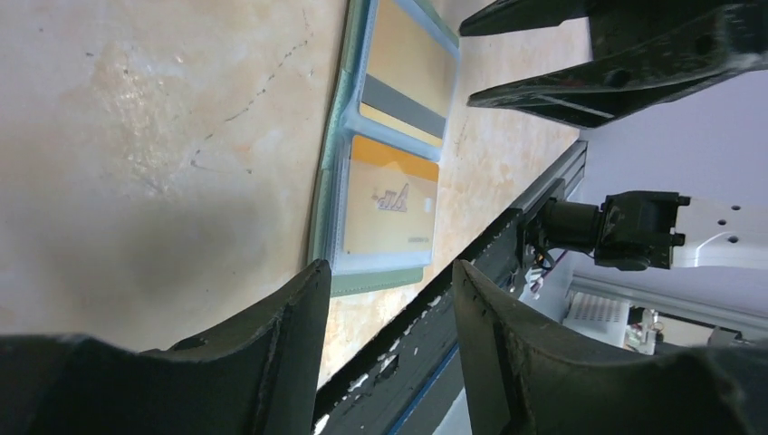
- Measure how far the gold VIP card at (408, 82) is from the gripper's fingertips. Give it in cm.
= 10.7
